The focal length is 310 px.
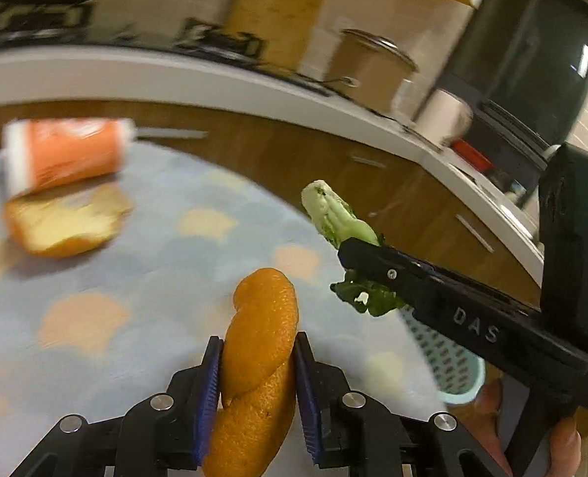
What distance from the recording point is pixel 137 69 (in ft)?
0.87

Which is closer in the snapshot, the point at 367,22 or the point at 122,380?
the point at 122,380

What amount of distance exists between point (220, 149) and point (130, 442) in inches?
17.08

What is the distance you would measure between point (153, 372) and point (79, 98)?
295 mm

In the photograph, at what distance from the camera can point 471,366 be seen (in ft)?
1.35

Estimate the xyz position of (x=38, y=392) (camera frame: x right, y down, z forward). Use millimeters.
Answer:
(-131, 77, 100)

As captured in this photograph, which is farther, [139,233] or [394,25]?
[394,25]

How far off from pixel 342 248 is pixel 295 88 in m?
0.41

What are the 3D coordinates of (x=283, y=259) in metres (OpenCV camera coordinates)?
(-0.010, 0.020, 0.283)

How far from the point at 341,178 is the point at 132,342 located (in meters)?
0.61

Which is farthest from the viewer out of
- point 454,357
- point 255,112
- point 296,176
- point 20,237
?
point 296,176

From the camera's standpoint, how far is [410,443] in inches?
2.47

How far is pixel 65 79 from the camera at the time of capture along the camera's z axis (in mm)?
217

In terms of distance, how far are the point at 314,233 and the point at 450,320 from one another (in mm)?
257

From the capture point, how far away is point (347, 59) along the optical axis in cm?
80.7

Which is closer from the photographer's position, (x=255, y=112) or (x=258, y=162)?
(x=255, y=112)

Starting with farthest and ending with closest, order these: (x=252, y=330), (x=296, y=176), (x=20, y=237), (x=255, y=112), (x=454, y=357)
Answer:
(x=296, y=176)
(x=454, y=357)
(x=255, y=112)
(x=20, y=237)
(x=252, y=330)

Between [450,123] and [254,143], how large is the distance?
873 millimetres

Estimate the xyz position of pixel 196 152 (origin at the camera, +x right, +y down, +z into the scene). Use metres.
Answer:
(-0.139, -0.128, 0.415)

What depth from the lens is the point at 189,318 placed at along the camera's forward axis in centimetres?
18.8

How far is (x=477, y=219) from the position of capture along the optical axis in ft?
2.38

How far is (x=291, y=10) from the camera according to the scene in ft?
2.65

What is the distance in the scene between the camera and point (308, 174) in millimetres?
614
